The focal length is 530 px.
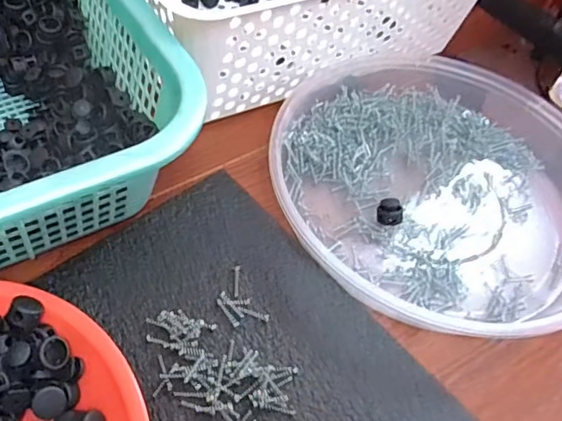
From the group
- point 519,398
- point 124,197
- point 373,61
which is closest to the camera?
point 124,197

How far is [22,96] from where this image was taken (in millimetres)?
389

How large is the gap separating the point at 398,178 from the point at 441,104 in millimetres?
86

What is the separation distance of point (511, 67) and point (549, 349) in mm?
1131

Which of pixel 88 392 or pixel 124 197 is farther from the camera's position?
pixel 124 197

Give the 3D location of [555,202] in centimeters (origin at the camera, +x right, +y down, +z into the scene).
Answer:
(20.0, -0.6, 42.9)

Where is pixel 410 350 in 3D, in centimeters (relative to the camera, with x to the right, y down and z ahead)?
(7.5, 8.4, 33.2)

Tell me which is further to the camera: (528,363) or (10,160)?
(528,363)

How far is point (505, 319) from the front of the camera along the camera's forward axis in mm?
355

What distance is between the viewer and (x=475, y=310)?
357 millimetres

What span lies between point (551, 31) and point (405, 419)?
1.609ft

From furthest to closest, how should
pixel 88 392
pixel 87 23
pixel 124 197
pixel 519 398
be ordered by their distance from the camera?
pixel 87 23 > pixel 519 398 > pixel 124 197 > pixel 88 392

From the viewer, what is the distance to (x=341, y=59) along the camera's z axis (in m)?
0.432

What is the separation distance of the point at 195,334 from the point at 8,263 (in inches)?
4.90

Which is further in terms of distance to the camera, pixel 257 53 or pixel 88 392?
pixel 257 53

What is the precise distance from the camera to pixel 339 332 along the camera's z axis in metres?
0.328

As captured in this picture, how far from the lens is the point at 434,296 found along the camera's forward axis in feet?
1.171

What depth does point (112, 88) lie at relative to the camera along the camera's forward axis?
0.362 m

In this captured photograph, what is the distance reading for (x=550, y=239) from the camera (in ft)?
1.335

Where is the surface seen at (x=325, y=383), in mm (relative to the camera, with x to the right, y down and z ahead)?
(23, 98, 308)

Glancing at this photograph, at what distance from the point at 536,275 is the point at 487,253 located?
32 mm

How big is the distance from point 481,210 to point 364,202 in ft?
0.277

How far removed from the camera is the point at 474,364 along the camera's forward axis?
0.347m
